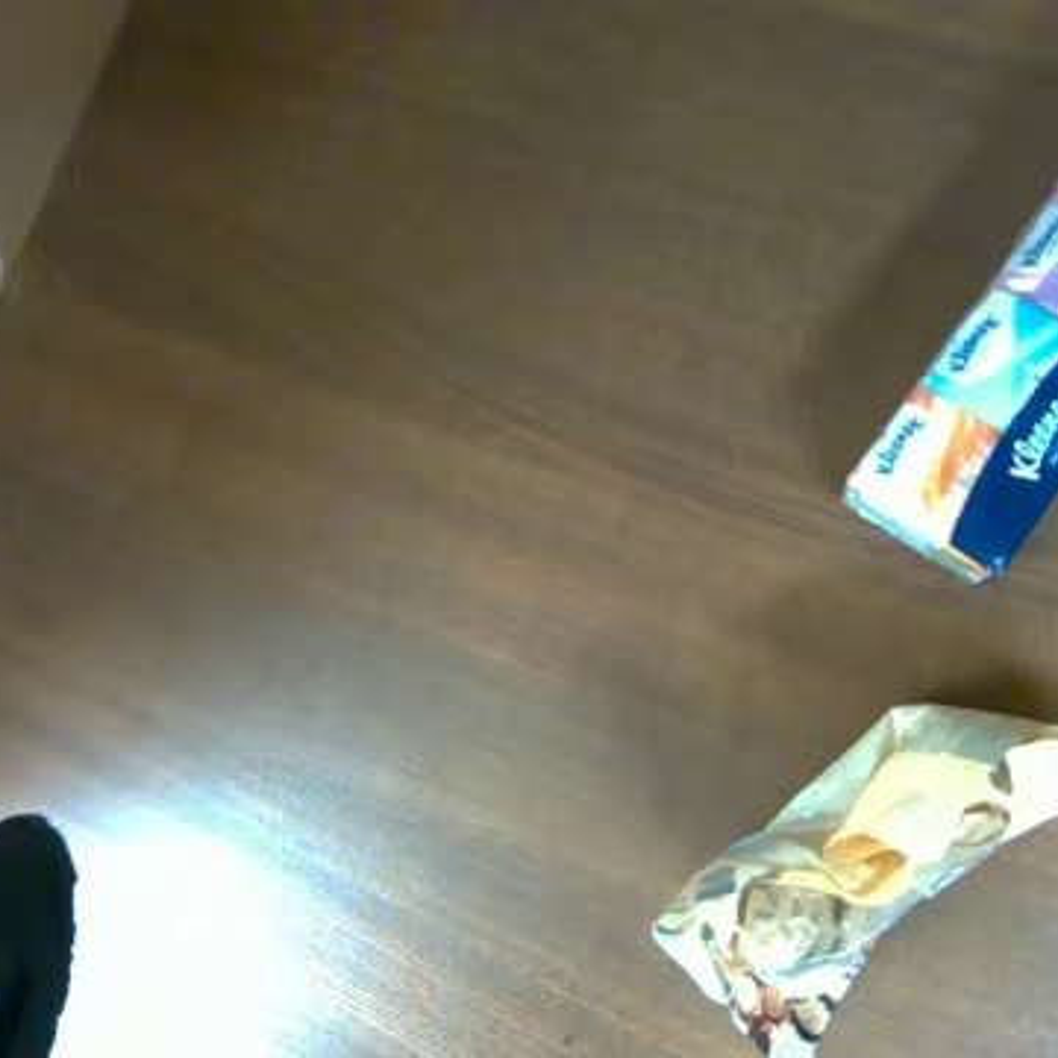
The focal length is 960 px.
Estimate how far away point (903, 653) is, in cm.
44.0
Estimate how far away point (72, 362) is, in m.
0.541
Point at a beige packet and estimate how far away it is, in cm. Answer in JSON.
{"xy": [950, 777], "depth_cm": 37.1}
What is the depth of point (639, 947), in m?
0.439
